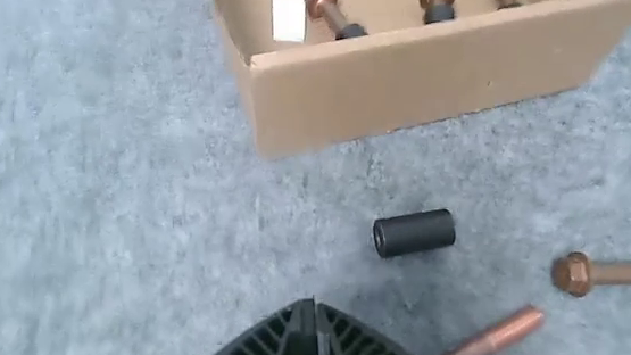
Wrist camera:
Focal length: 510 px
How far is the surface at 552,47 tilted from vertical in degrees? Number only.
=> 0
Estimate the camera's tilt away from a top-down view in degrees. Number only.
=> 28
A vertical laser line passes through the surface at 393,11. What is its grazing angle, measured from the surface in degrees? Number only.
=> 89
